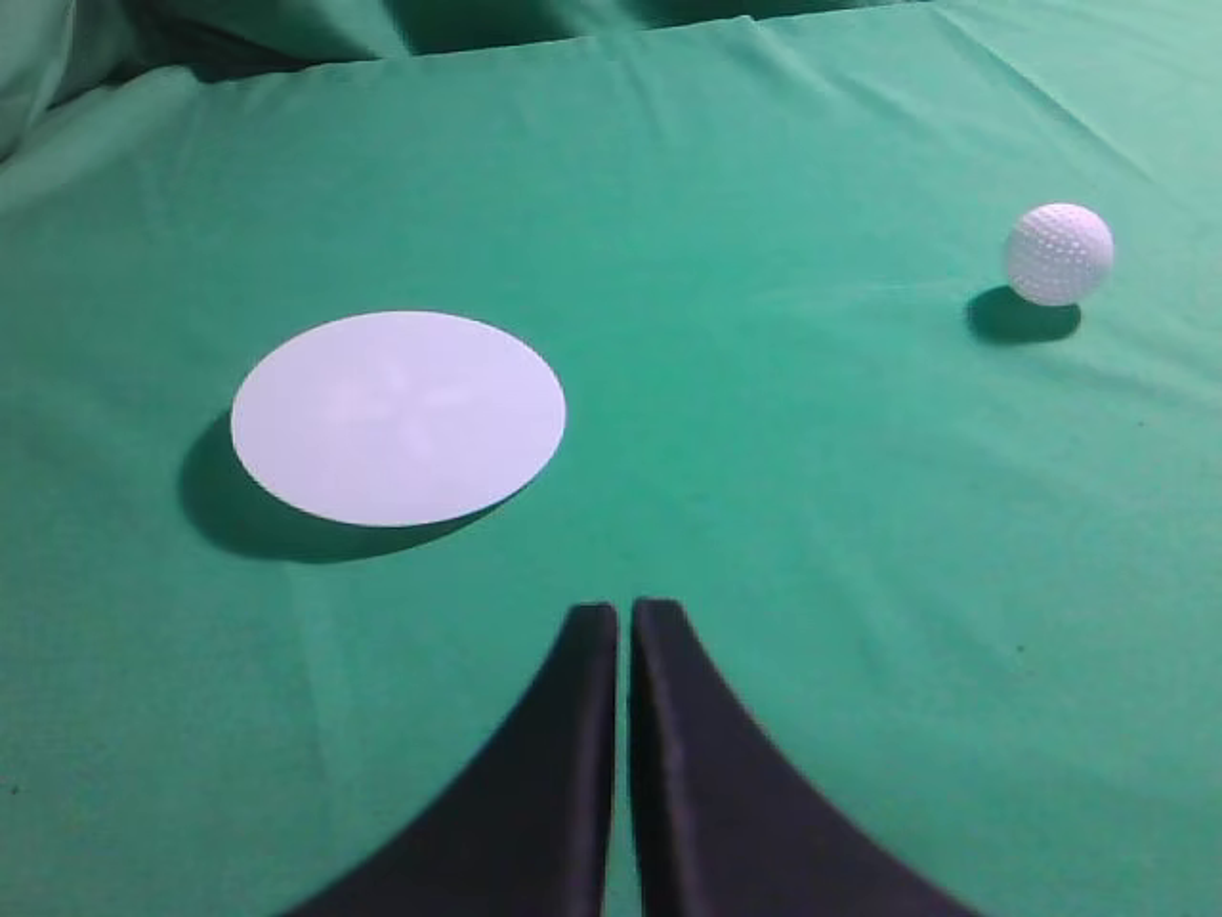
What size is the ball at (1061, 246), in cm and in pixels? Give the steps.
Actual span ≈ 4.1 cm
Edges: (1046, 308), (1072, 203)
Span in pixels = √((1072 - 1046)² + (308 - 203)²) = 108 px
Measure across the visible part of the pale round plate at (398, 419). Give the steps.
Actual span ≈ 11.8 cm
Edges: (231, 419), (566, 419)
Span in pixels = 566 - 231 = 335 px
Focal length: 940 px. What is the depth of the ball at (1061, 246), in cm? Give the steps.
Depth = focal length × actual span / span in pixels = 940 × 4.1 / 108 = 35.7 cm
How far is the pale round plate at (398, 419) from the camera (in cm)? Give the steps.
Depth = focal length × actual span / span in pixels = 940 × 11.8 / 335 = 33.1 cm
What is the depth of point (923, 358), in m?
0.364
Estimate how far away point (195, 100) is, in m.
0.620
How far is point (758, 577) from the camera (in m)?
0.285
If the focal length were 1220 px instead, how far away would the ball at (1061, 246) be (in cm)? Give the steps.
Depth = focal length × actual span / span in pixels = 1220 × 4.1 / 108 = 46.3 cm
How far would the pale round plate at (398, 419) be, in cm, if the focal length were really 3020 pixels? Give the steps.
Depth = focal length × actual span / span in pixels = 3020 × 11.8 / 335 = 106.4 cm
